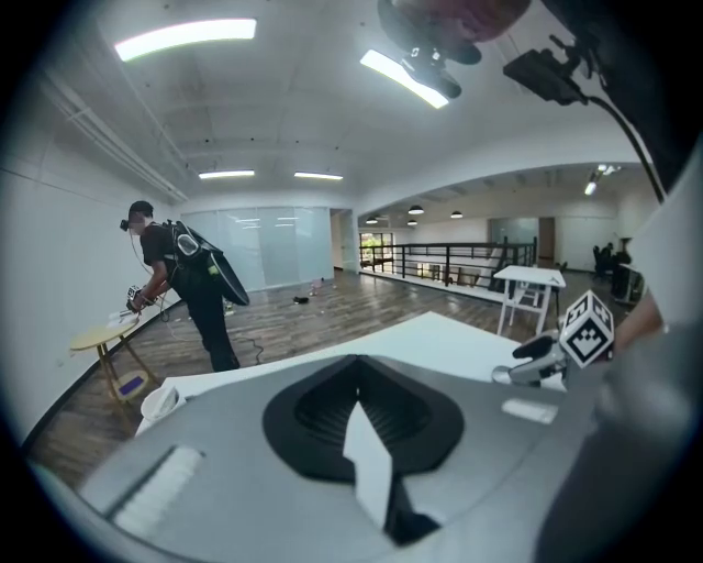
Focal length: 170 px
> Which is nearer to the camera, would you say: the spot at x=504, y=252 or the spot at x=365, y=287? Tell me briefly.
The spot at x=504, y=252 is nearer.
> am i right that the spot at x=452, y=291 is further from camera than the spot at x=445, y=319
yes
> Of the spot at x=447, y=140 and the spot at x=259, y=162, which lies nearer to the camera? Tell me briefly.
The spot at x=447, y=140 is closer to the camera.
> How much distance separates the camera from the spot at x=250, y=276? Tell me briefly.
Estimated at 380 cm.
